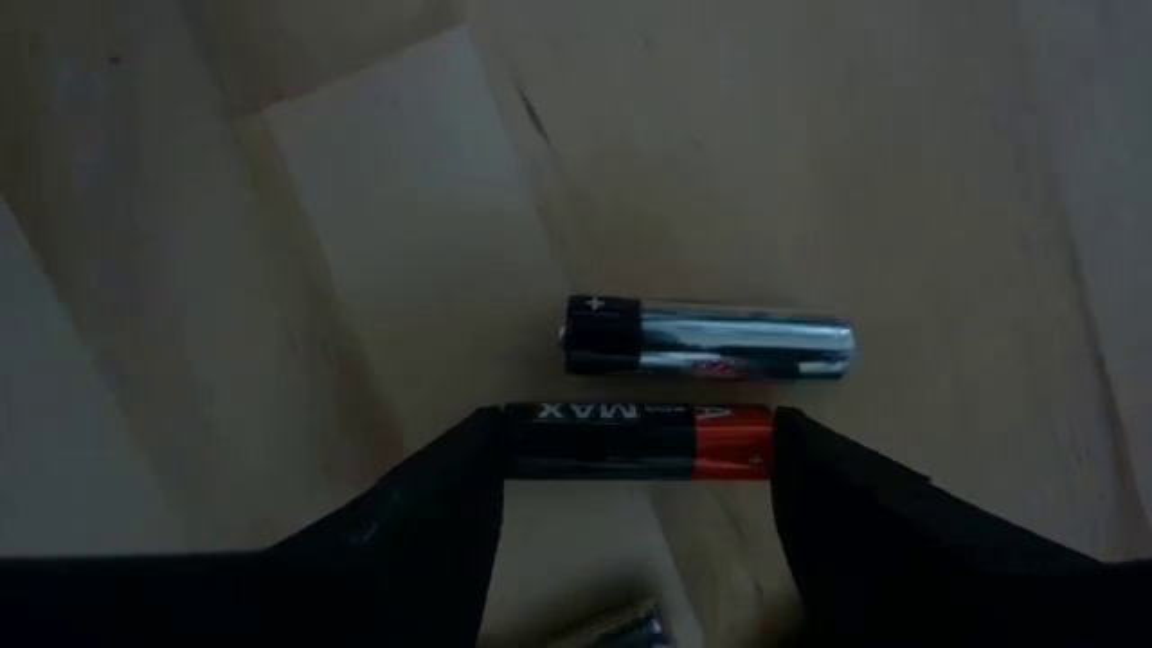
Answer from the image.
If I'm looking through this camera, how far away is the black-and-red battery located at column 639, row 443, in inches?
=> Looks like 4.0 inches.
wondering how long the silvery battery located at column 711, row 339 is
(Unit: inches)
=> Roughly 2.0 inches at its longest.
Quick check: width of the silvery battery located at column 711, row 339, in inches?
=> It's about 0.5 inches across.
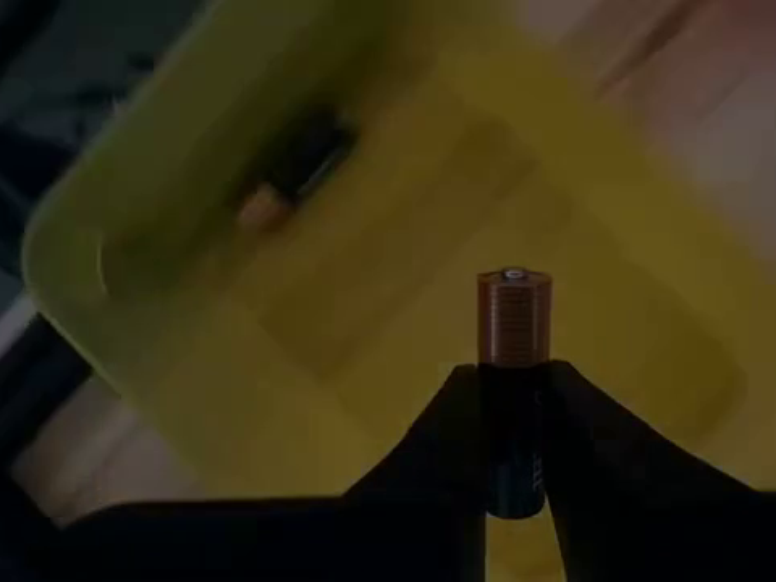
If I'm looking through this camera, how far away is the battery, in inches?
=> Looks like 4.0 inches.
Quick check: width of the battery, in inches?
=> It's about 0.6 inches across.
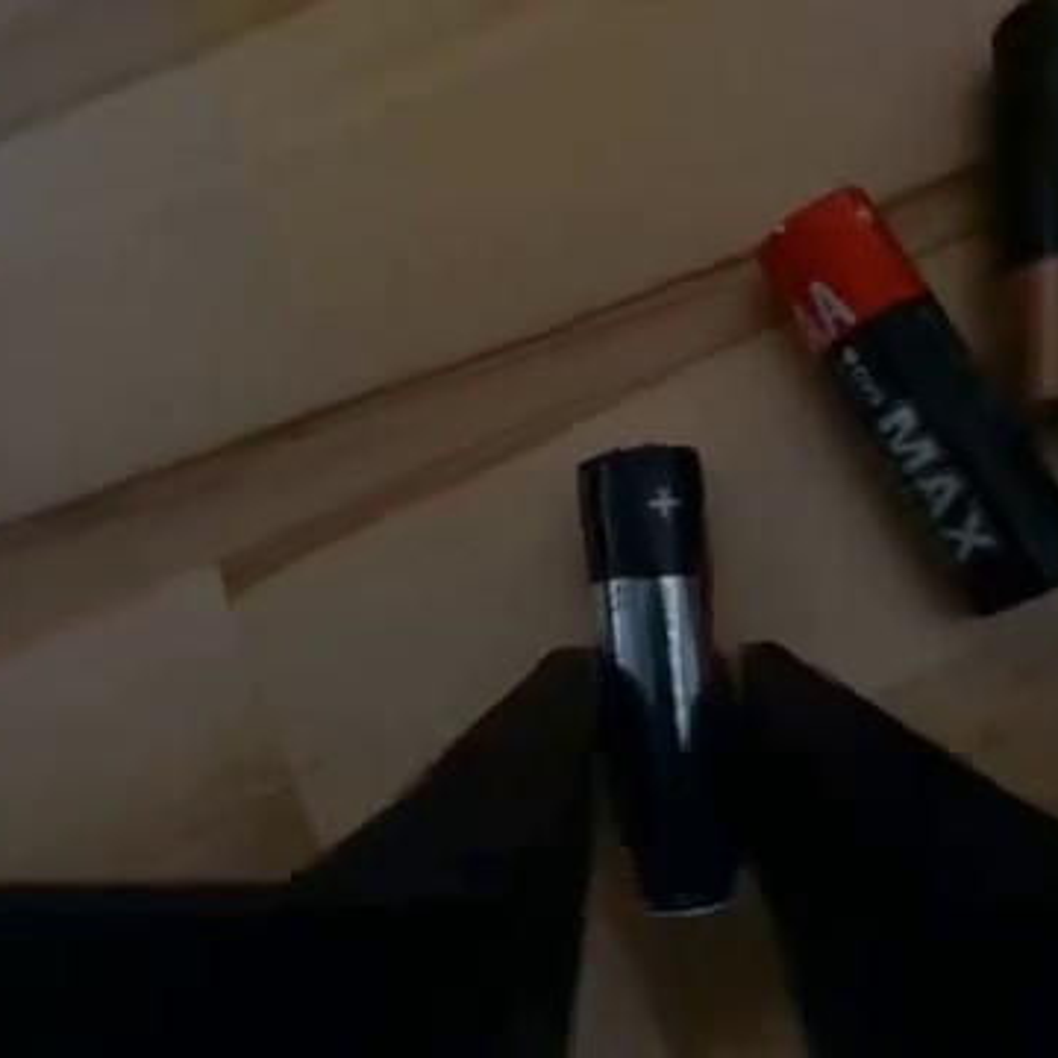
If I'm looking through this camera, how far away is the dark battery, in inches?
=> Looks like 3.7 inches.
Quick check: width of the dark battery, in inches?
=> It's about 0.5 inches across.
